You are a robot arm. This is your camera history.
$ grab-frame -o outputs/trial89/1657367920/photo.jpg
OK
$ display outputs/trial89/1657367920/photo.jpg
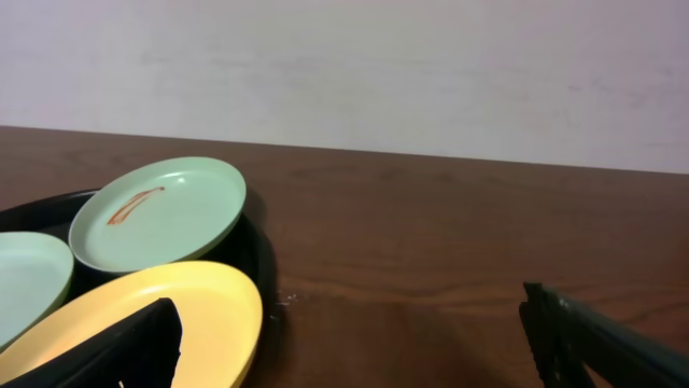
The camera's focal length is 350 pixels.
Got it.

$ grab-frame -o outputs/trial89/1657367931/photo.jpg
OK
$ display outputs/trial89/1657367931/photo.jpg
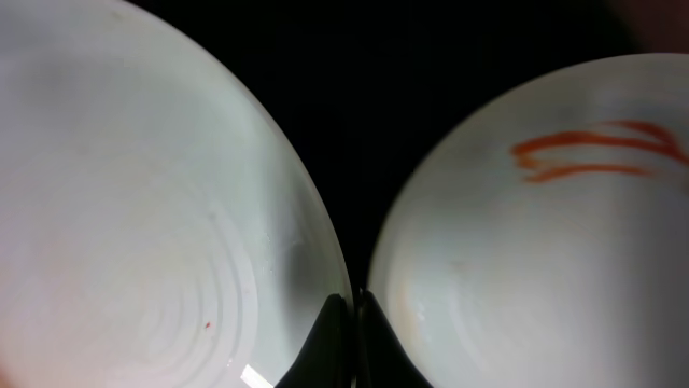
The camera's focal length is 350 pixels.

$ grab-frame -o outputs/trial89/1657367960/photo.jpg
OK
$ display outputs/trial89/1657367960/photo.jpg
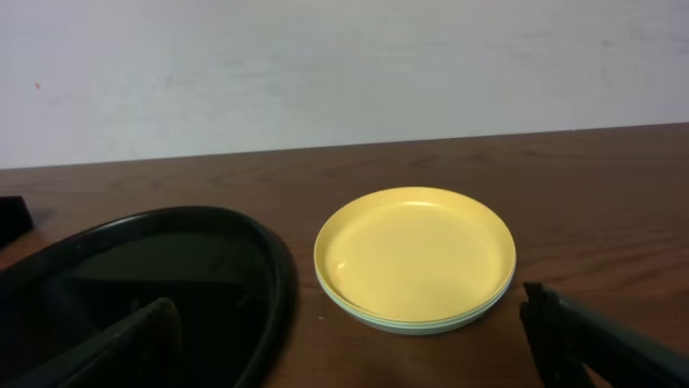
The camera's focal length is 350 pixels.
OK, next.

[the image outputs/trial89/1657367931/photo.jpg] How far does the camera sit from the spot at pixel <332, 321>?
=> 76 mm
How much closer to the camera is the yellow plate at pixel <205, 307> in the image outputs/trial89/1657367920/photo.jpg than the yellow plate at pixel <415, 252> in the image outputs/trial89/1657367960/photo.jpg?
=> 65 mm
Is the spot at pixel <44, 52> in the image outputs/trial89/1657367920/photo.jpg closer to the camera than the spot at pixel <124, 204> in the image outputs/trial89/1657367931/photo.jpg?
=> No
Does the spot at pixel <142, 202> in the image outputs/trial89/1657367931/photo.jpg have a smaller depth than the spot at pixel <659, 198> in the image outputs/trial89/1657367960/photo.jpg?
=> Yes
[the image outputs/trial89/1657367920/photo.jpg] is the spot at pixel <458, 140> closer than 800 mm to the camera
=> Yes
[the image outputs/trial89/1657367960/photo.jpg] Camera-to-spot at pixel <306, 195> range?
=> 493 mm
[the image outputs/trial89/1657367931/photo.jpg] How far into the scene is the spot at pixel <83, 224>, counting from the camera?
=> 124 mm
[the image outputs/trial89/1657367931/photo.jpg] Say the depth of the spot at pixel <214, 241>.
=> 123 mm
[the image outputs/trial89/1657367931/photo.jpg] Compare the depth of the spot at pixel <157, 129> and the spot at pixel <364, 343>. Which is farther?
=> The spot at pixel <157, 129>
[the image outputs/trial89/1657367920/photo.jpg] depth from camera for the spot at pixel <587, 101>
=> 542 mm
